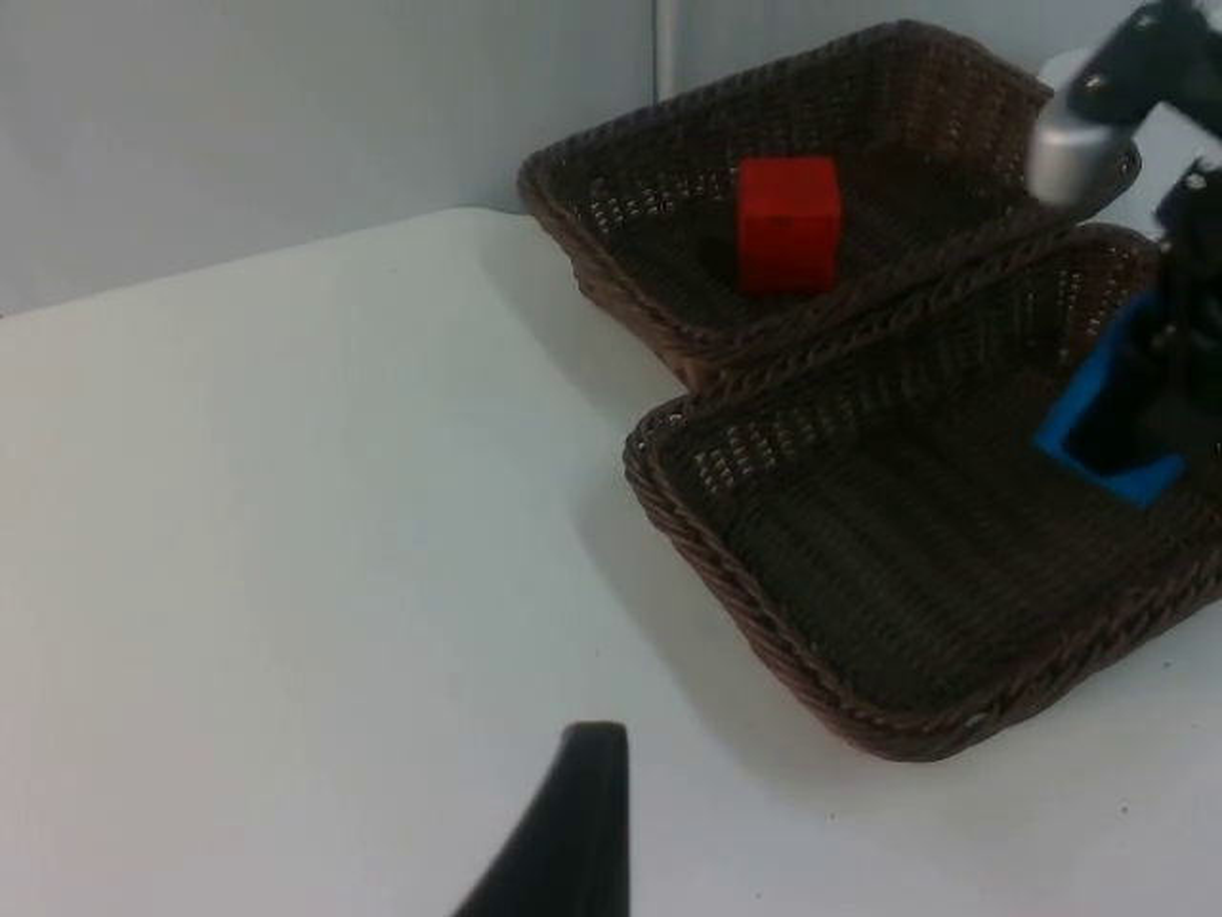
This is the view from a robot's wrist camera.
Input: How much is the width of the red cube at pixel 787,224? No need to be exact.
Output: roughly 5 cm
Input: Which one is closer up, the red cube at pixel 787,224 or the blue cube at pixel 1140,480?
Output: the blue cube
